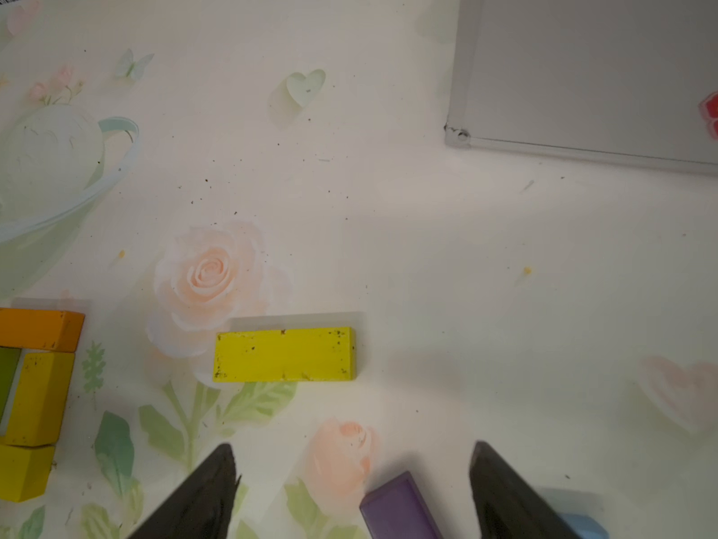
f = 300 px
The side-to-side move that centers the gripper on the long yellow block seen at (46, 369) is 0.22m left.
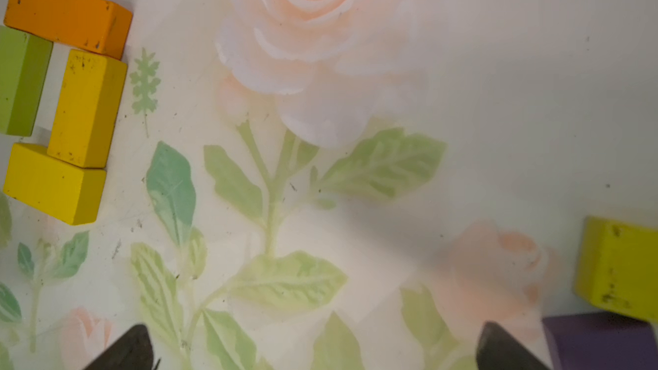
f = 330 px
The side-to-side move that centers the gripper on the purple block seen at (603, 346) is 0.10m right.
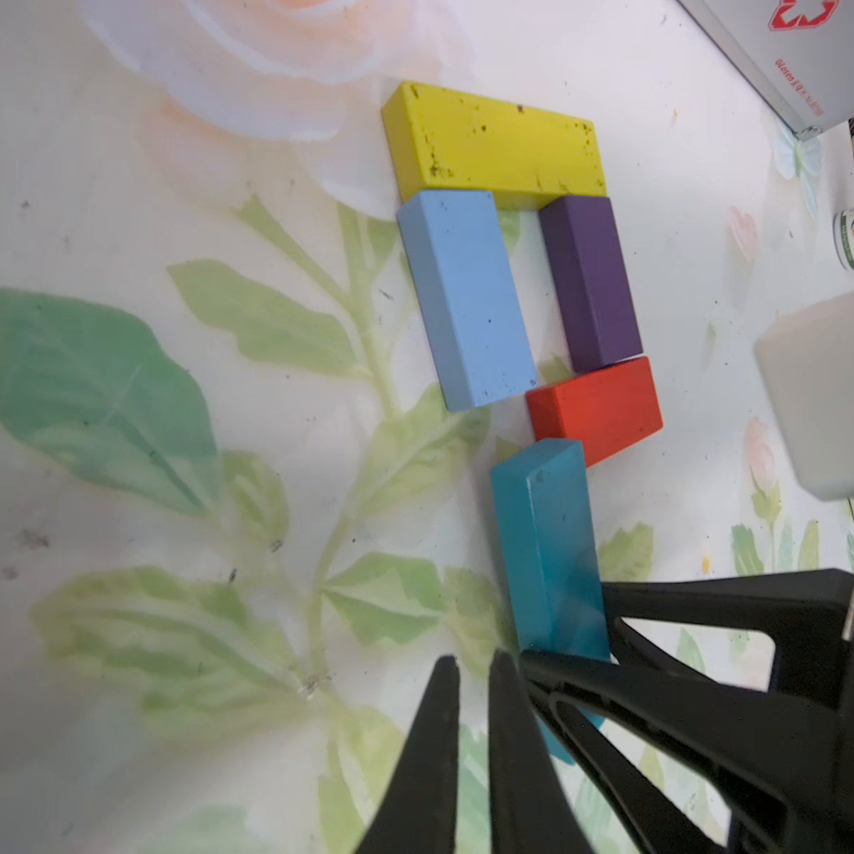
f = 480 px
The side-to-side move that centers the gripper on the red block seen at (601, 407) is 0.04m right.
